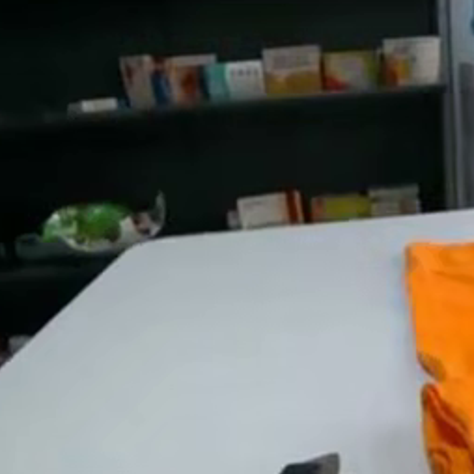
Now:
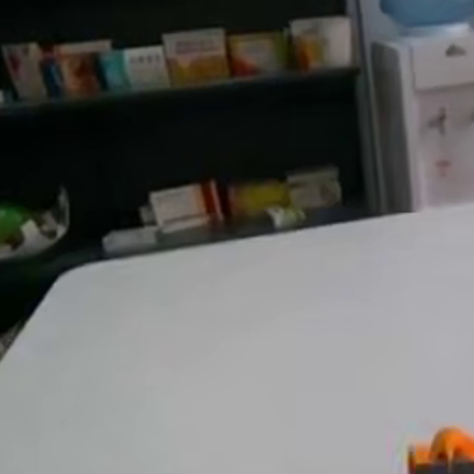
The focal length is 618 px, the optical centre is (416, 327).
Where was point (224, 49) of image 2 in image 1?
[318, 65]
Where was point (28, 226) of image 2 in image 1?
[126, 222]
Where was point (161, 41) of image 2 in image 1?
[260, 56]
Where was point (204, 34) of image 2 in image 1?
[300, 51]
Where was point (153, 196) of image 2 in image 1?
[241, 203]
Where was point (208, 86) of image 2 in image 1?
[300, 99]
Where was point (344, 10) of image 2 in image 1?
[435, 30]
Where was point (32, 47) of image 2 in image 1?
[146, 59]
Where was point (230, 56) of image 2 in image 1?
[323, 72]
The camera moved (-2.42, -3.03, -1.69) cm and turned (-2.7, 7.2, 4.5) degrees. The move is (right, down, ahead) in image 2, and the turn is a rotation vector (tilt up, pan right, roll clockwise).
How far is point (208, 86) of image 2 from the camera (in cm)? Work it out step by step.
Same point in image 1: (300, 99)
Lens distortion: small
Without the rotation = (300, 99) rotated by (2.7, -7.2, -4.5) degrees = (194, 70)
Shift in y = 70 − 86 = -16 px
Pixels from centre = 70 − 327 = -257 px
Depth = (focal length × move down − pixels from centre × move ahead) / shift = (618 × (-3.03) − (-257) × (-1.69)) / (-16) = (-1872.54 − 434.33) / (-16) = -2306.87 / (-16) = 144.2 cm
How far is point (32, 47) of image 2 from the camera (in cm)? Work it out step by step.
Same point in image 1: (146, 59)
Lens distortion: too large to triangulate
Depth ≈ 147.3 cm
